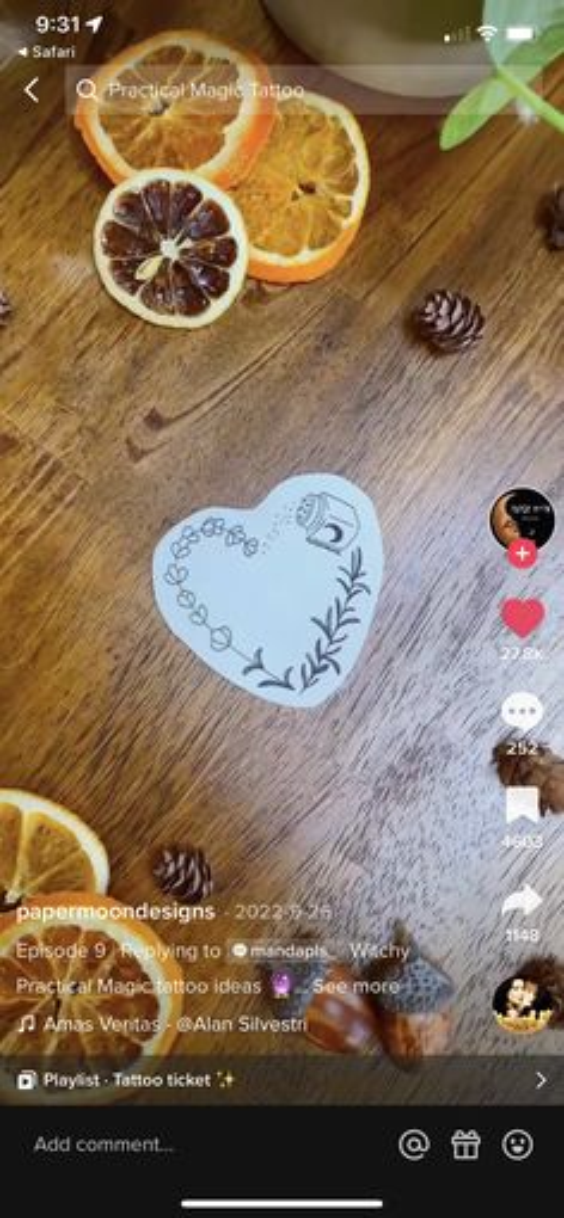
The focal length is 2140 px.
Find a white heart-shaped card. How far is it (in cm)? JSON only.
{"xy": [276, 588], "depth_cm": 69.6}
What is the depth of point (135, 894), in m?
0.698
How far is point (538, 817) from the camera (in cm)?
69.7
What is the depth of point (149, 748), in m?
0.703
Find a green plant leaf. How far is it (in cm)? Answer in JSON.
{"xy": [474, 113], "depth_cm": 69.9}
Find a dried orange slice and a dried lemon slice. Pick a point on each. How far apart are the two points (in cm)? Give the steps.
Dried orange slice: pixel (180, 108), depth ≈ 69.1 cm
Dried lemon slice: pixel (170, 249), depth ≈ 70.3 cm
Offset across the image ≈ 4.4 cm
Depth offset = 70.3 - 69.1 = 1.2 cm
Total distance = sqrt(offset across the image^2 + depth offset^2) = sqrt(4.4^2 + 1.2^2) = 4.6 cm
